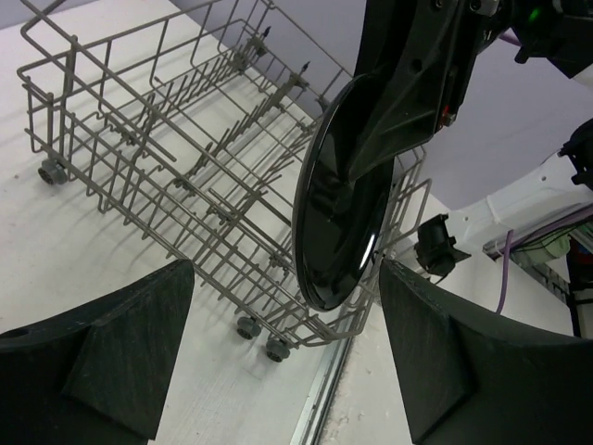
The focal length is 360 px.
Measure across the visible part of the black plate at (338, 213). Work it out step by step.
True size ≈ 14.8 cm
Edge pixels: (320, 310), (365, 75)
Apparent size = sqrt((365 - 320)^2 + (310 - 75)^2) = 239 px
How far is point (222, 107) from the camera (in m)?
0.699
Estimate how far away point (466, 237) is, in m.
0.563
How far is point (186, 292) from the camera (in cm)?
14.2
